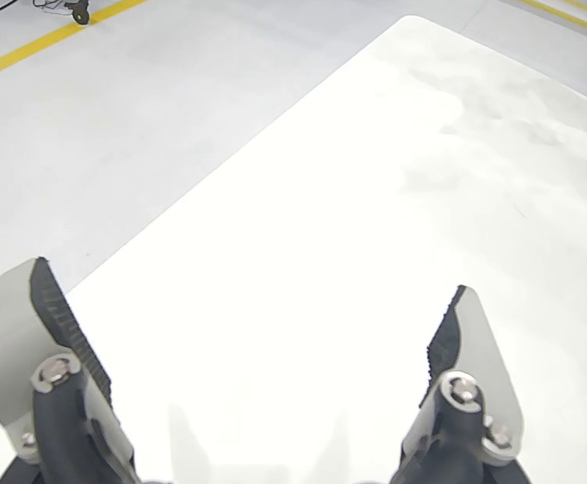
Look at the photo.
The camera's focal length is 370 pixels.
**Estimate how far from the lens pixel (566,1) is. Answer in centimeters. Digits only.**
246.7

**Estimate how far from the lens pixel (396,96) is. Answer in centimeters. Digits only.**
52.9

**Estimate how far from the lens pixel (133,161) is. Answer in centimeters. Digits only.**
123.5

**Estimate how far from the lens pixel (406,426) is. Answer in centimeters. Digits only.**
27.2

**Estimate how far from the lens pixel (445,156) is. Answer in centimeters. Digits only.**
47.1

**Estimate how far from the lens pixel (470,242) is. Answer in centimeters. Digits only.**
39.7

